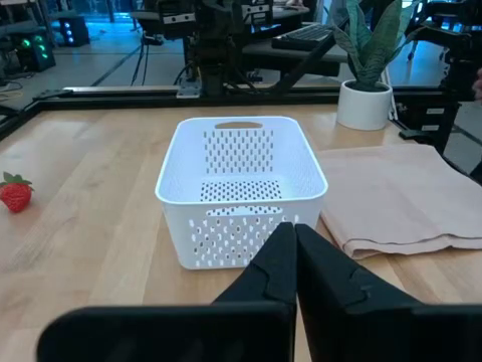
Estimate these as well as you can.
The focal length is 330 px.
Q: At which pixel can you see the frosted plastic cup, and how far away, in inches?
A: Frosted plastic cup not found
